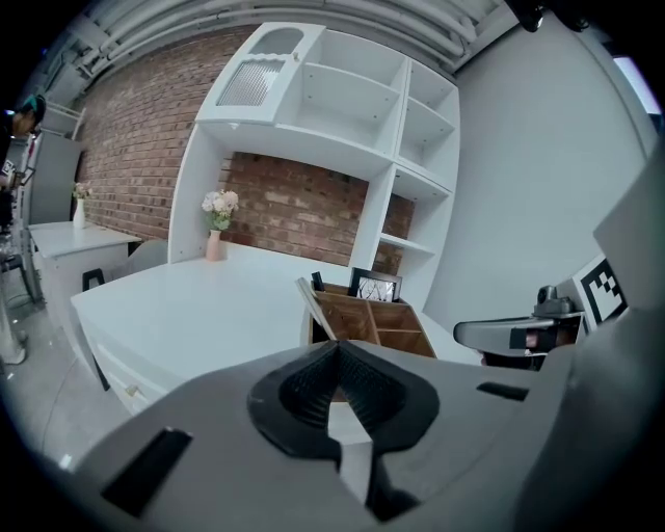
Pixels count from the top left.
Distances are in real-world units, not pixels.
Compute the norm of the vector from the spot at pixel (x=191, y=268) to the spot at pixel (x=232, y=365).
45.1 centimeters

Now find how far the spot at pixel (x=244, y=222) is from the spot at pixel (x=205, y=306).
53.2 centimeters

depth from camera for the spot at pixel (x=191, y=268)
44.1 centimeters

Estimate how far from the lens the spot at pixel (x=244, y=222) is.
70.6 centimeters

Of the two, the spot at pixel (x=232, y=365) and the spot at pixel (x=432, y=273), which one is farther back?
The spot at pixel (x=432, y=273)

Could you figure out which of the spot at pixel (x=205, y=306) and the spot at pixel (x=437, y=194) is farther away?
The spot at pixel (x=437, y=194)

